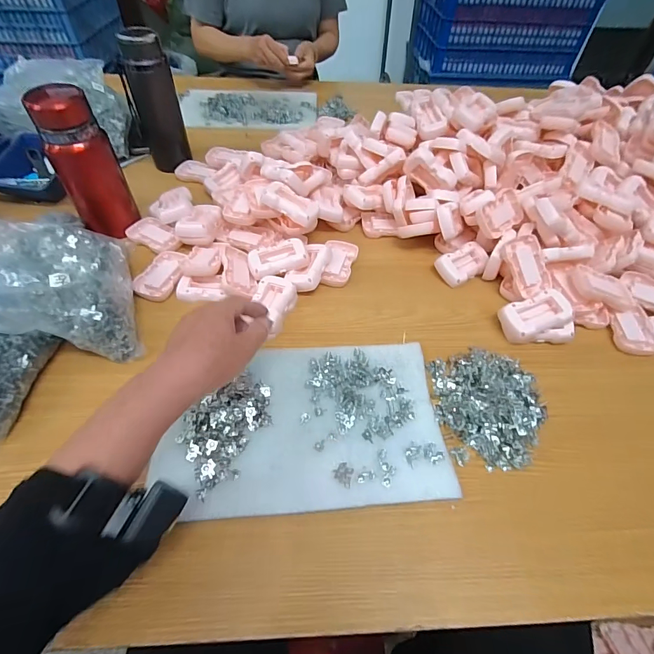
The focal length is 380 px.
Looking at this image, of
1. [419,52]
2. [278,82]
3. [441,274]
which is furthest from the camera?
[419,52]

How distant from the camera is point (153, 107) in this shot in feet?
2.213

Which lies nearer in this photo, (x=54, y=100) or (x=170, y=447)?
(x=170, y=447)

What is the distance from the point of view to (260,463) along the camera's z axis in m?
0.395

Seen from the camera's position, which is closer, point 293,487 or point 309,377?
point 293,487

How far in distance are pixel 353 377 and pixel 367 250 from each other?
0.773ft

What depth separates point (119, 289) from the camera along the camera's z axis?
0.472m

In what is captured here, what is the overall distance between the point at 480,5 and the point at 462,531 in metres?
2.621

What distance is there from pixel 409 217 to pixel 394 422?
0.348 m

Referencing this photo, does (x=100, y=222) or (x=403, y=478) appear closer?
(x=403, y=478)

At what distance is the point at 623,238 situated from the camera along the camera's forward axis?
0.578m

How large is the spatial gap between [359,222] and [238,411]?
0.392 m

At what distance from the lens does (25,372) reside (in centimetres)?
42.7

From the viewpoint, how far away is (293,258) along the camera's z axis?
547 millimetres

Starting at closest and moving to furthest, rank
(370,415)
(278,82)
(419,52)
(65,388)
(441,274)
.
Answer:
(370,415)
(65,388)
(441,274)
(278,82)
(419,52)

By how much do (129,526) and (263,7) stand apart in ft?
4.265

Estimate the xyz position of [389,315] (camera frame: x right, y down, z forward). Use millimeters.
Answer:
(90, -17, 536)

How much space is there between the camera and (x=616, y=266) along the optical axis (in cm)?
54.5

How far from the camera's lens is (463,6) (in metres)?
1.973

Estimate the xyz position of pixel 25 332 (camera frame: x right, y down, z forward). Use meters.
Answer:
(-0.339, 0.006, 0.429)

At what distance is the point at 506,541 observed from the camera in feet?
1.210

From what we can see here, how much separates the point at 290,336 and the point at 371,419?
0.523 ft

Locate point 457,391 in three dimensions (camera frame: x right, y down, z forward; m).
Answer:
(0.156, 0.076, 0.452)
